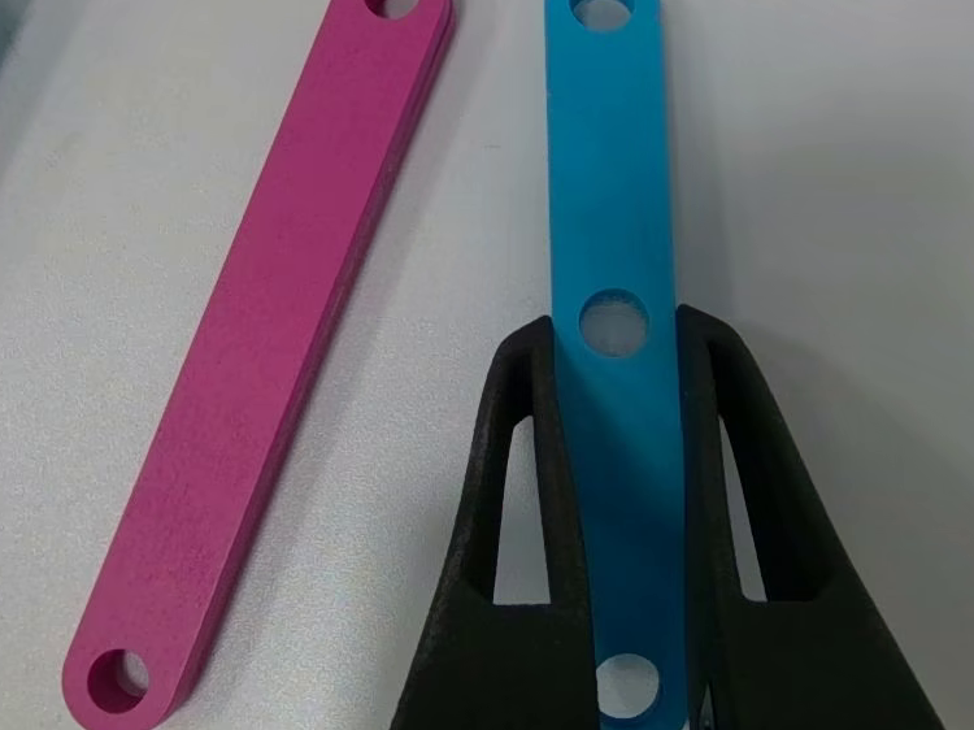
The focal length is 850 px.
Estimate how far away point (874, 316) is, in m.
0.134
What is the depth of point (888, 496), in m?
0.130
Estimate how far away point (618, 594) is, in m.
0.120
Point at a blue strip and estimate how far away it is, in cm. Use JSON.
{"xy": [609, 163], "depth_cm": 12.8}
